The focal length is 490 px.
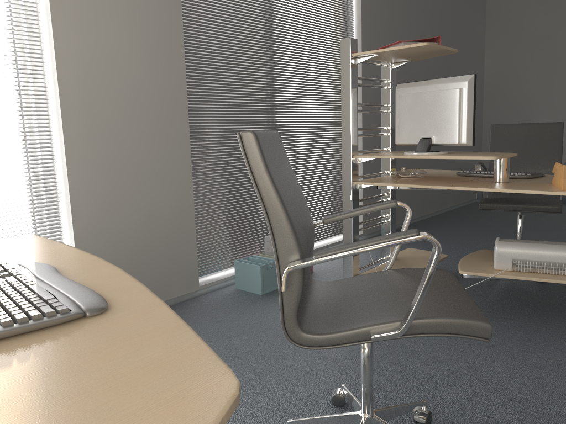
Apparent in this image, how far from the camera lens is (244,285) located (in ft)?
10.8

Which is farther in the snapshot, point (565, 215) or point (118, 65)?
point (565, 215)

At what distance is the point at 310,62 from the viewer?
13.2 feet

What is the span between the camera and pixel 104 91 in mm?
2632

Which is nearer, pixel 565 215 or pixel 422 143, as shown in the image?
pixel 422 143

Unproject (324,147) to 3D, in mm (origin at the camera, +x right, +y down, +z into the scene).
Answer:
(357, -558, 4250)

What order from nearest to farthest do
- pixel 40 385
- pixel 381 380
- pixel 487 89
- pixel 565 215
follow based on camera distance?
pixel 40 385, pixel 381 380, pixel 565 215, pixel 487 89

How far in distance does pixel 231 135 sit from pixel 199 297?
3.74 ft

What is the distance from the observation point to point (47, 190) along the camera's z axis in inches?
99.0

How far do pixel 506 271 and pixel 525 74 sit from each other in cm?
480

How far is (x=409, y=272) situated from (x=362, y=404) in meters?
0.47

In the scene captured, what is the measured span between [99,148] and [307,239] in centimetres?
164

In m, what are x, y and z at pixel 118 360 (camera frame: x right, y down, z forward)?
(-0.23, 0.21, 0.69)

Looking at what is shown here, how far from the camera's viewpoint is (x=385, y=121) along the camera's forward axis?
3.27 metres

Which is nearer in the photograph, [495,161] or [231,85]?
[495,161]

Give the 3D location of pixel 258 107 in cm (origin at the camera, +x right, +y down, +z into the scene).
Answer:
(-18, -77, 361)

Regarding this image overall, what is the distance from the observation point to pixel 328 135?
4285mm

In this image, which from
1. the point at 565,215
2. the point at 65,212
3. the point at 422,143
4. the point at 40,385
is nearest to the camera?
the point at 40,385

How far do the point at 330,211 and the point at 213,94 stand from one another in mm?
1629

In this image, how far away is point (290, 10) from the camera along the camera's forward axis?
12.5ft

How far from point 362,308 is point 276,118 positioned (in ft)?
8.38

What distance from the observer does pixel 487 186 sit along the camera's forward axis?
251 cm

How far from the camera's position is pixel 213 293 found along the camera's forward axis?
10.7ft
